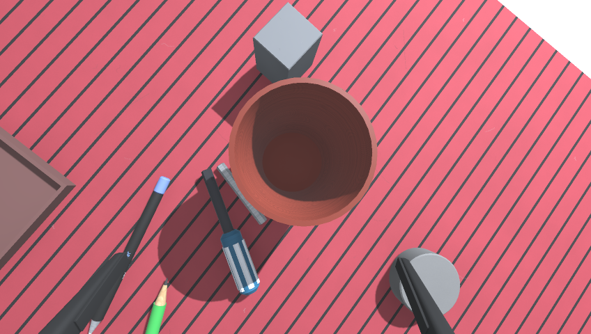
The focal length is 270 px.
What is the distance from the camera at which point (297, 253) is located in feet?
0.770

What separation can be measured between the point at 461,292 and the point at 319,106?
0.704 feet

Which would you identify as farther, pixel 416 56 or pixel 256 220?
pixel 416 56

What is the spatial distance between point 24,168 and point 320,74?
25.4 centimetres

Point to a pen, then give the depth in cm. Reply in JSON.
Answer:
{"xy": [132, 246], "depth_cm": 21.5}

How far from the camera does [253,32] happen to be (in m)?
0.241

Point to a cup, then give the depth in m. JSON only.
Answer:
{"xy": [302, 152], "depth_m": 0.236}

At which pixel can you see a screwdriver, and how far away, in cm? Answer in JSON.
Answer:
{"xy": [232, 241], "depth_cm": 21.4}

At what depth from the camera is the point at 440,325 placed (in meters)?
0.071

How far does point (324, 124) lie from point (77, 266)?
0.226m

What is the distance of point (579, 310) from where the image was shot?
25.5 centimetres

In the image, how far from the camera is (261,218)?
0.227 meters

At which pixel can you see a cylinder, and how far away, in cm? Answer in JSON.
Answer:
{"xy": [431, 275], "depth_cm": 22.2}

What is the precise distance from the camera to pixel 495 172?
255 millimetres

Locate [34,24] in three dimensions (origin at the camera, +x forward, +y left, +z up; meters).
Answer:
(0.225, 0.215, 0.118)

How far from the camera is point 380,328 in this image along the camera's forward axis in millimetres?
238

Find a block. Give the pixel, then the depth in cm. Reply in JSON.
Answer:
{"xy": [286, 45], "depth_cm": 18.9}

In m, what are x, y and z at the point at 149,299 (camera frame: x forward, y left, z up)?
(0.222, 0.119, -0.108)

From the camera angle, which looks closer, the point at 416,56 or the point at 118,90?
the point at 118,90

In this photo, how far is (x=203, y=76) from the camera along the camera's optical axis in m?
0.235

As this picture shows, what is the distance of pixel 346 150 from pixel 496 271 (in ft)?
0.639
